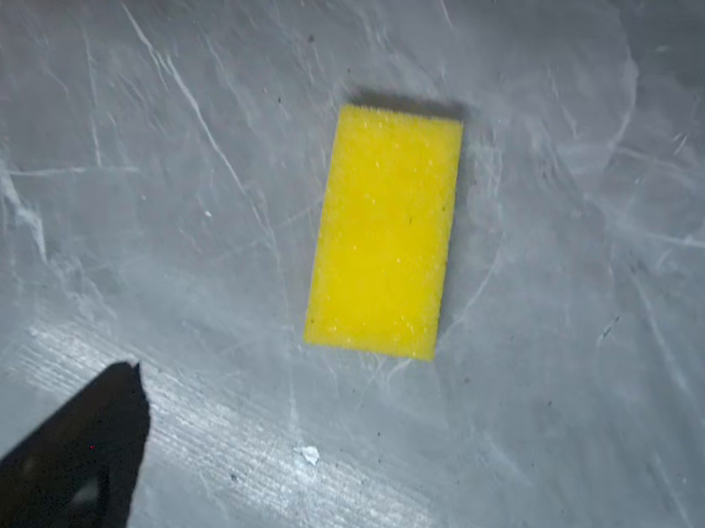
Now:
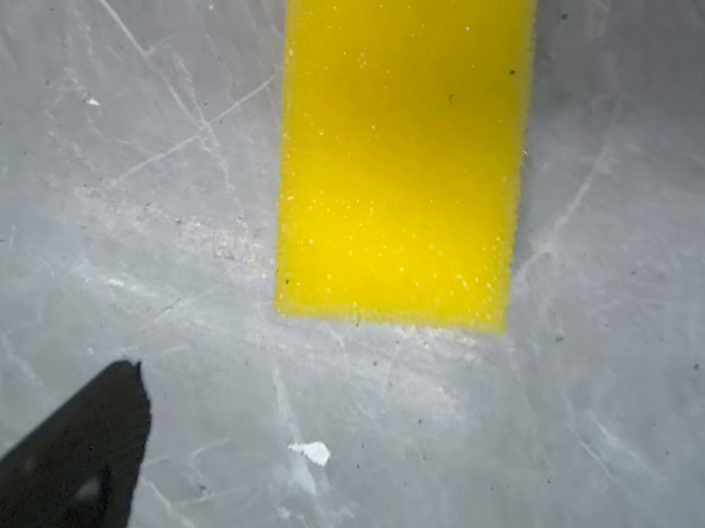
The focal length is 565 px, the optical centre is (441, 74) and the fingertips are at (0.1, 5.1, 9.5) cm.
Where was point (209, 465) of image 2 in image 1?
[241, 459]
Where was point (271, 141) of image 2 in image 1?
[307, 242]
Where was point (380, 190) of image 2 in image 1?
[367, 271]
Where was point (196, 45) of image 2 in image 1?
[271, 185]
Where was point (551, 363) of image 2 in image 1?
[461, 396]
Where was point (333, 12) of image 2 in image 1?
[352, 171]
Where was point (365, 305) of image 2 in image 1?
[353, 340]
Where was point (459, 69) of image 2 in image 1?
[415, 206]
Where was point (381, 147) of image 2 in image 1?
[371, 246]
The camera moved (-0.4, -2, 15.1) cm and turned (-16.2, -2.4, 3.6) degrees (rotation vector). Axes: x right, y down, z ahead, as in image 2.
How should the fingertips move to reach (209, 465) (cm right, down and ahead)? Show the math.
In image 1: (241, 459)
Lens distortion: small
With the camera's turn undone = (241, 459) rotated by (16.2, 2.4, -3.6) degrees = (308, 264)
Shift in y = 264 - 465 = -201 px
Pixels from centre = 264 - 74 = 190 px
Depth = (focal length * move down - pixels from centre * move ahead) / shift = (565 * (-2) - 190 * 15.1) / (-201) = (-1130 - 2869) / (-201) = -3999 / (-201) = 19.9 cm
Right of the camera: about -8.2 cm
Down from the camera: about 12.9 cm
From the fingertips = (right, down, depth) - fingertips = (-8.2, 12.9, 19.9) - (0.1, 5.1, 9.5) = (-8.3, 7.8, 10.4) cm
Between the fingers? no
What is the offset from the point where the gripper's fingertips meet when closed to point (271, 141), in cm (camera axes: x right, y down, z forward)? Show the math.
In image 1: (307, 242)
Lens distortion: small
With the camera's turn undone = (307, 242) rotated by (16.2, 2.4, -3.6) degrees = (342, 84)
Shift in x = 342 - 271 = 71 px
Pixels from centre = 342 - 441 = -99 px
Depth = (focal length * move right - pixels from centre * move ahead) / shift = (565 * (-0.4) - (-99) * 15.1) / 71 = (-226 - (-1494.9)) / 71 = 1268.9 / 71 = 17.9 cm
Right of the camera: about -5.4 cm
Down from the camera: about 1.9 cm
From the fingertips = (right, down, depth) - fingertips = (-5.4, 1.9, 17.9) - (0.1, 5.1, 9.5) = (-5.5, -3.2, 8.4) cm
Between the fingers? no
